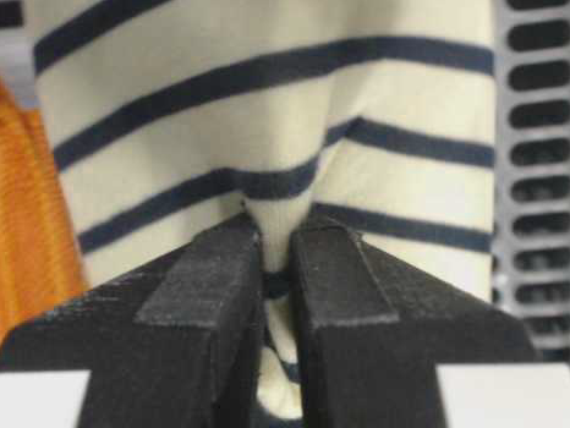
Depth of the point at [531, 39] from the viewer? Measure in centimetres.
25.8 cm.
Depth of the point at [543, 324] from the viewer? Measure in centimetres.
29.7 cm.
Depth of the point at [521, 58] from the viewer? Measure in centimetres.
25.5 cm.
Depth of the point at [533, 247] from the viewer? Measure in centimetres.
28.3 cm.
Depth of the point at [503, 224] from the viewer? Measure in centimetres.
27.9 cm.
